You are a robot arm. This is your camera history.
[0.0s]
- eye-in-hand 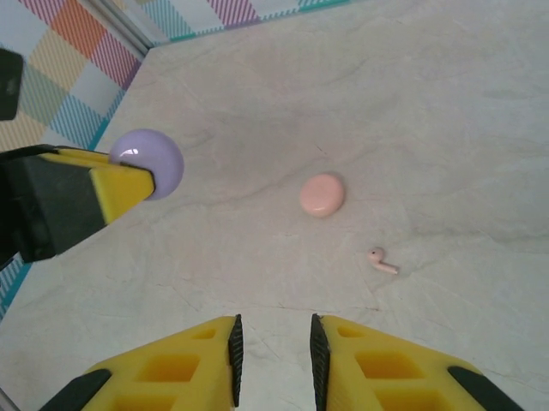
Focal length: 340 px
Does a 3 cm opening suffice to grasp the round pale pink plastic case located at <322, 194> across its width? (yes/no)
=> No.
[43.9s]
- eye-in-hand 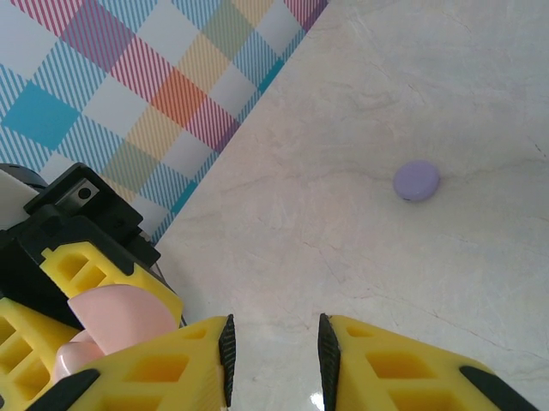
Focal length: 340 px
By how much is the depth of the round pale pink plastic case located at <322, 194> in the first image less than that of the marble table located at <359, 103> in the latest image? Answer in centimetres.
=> 15.4 cm.
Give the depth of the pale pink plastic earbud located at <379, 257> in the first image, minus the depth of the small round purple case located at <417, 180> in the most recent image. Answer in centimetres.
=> -5.9 cm.
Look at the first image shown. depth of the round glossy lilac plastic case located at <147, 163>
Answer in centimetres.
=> 22.2 cm.
